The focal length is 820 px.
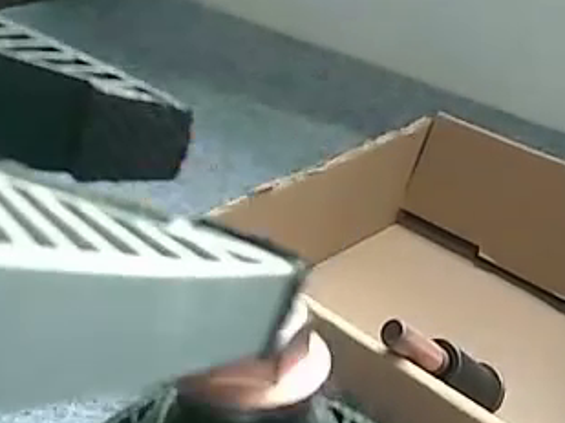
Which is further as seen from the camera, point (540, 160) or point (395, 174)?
point (395, 174)

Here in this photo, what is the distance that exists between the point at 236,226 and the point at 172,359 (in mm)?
252

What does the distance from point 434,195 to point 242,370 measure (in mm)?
301

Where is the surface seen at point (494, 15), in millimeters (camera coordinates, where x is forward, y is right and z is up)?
(518, 131, 121)

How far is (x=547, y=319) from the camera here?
34.3 cm

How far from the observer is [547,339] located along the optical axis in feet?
1.089

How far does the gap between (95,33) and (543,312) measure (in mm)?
433

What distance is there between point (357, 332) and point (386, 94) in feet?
1.063

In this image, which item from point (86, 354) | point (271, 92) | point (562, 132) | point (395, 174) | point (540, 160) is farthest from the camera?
point (271, 92)

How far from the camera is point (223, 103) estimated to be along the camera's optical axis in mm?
539

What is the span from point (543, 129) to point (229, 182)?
20.6cm

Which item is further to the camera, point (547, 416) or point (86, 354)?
point (547, 416)

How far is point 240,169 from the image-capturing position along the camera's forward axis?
18.10 inches

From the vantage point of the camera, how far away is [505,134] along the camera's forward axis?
0.505 metres

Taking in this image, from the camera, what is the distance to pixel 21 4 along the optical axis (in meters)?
0.725

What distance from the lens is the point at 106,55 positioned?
1.984 ft

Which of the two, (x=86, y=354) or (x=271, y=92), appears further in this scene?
(x=271, y=92)

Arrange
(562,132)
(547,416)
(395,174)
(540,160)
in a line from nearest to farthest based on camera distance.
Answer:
(547,416) → (540,160) → (395,174) → (562,132)

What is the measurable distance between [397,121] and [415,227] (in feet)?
0.437

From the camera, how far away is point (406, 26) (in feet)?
1.864

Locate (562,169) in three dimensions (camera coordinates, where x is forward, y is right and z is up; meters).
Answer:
(0.349, 0.118, 0.018)

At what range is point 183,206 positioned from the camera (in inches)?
16.65

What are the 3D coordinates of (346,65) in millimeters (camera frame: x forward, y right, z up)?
(598, 46, 105)
